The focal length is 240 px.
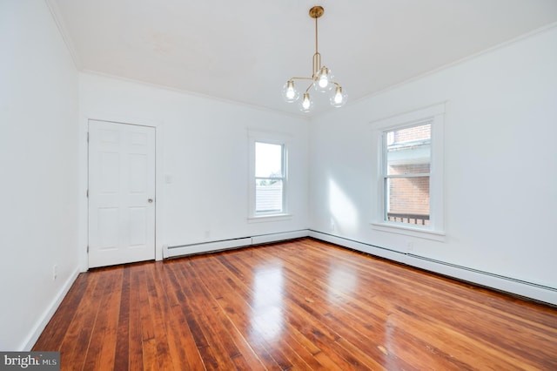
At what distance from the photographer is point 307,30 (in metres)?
2.41

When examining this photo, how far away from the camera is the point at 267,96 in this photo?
4.24 metres

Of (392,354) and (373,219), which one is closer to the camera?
(392,354)

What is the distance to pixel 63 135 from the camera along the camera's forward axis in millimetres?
2580

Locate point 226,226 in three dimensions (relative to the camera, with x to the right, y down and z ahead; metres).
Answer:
(-0.97, 0.78, 4.42)

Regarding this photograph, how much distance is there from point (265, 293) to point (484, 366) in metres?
1.84

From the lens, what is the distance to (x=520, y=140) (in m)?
2.58

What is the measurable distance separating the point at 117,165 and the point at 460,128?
477 centimetres

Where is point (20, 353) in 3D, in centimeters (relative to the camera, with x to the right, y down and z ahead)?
(-168, 109, 154)

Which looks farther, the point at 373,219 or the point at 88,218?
the point at 373,219

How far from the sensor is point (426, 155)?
3459 millimetres

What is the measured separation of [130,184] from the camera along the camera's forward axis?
3.60 metres

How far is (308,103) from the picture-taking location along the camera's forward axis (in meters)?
2.38

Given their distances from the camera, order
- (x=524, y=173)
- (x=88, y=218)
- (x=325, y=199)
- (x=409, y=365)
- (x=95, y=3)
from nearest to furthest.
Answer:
(x=409, y=365) → (x=95, y=3) → (x=524, y=173) → (x=88, y=218) → (x=325, y=199)

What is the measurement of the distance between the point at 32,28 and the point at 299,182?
4.48 metres

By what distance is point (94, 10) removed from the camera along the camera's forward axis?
7.16 ft

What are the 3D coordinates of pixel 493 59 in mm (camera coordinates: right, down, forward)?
(2503, -1467, 2750)

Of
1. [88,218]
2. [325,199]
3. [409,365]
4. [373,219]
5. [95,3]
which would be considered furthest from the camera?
[325,199]

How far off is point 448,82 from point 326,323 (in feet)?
10.9

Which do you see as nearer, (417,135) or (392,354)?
(392,354)

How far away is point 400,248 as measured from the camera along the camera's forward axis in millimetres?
3674

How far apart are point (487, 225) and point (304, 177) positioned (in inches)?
133

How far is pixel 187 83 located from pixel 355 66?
2.52 meters
